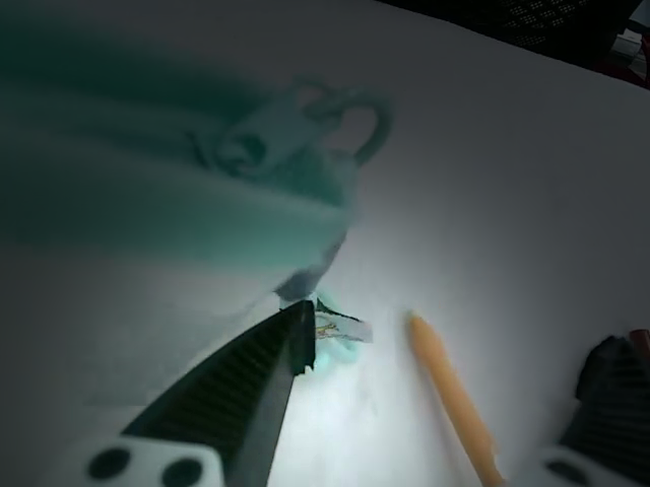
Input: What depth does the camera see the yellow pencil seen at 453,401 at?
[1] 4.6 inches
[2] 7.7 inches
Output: [2]
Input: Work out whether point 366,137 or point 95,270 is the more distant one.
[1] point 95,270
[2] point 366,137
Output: [2]
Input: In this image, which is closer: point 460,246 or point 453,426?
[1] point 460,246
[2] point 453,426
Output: [2]
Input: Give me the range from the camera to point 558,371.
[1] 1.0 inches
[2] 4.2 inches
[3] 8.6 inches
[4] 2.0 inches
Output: [3]
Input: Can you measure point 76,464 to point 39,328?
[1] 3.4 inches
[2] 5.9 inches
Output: [2]
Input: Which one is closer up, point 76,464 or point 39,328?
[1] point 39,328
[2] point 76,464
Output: [2]
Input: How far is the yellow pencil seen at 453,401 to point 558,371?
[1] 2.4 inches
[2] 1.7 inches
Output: [1]
